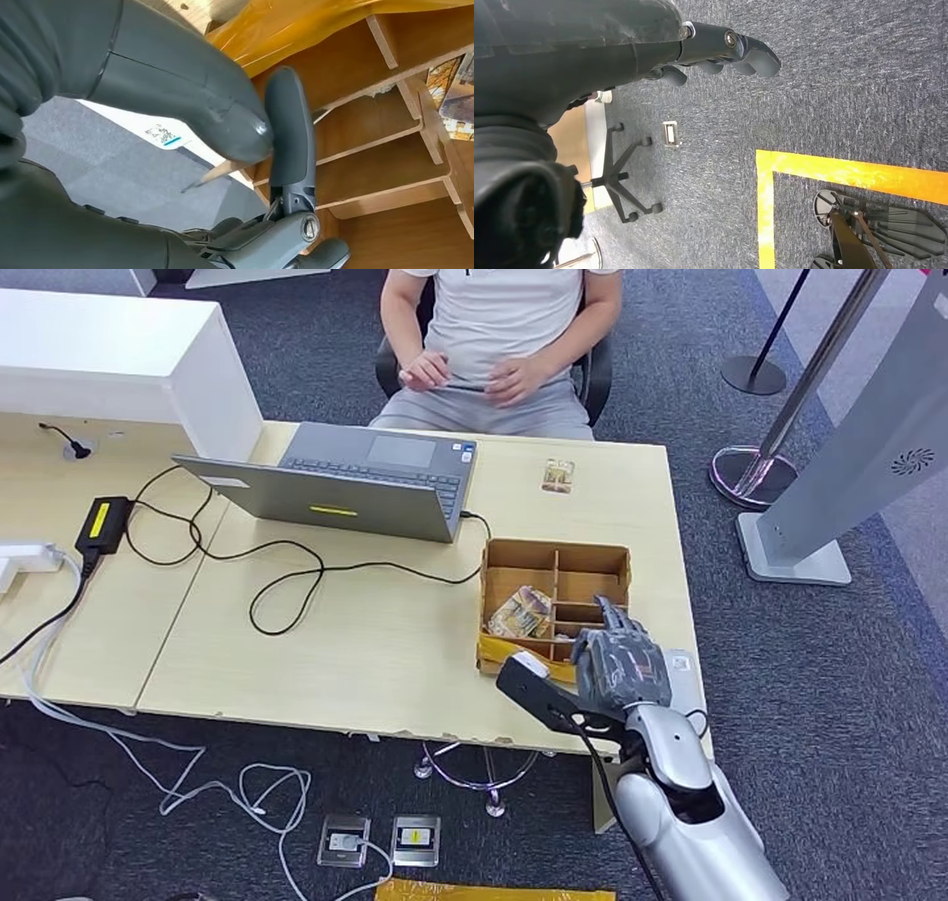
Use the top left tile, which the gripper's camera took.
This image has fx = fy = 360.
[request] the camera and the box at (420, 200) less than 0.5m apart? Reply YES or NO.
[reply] YES
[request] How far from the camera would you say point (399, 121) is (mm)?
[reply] That's 156mm.
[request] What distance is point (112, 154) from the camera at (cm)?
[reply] 212.7cm, roughly.
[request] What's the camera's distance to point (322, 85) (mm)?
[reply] 171mm.
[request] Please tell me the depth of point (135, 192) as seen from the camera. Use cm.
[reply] I'd estimate 248.8cm.
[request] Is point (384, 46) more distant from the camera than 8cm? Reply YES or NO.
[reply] YES
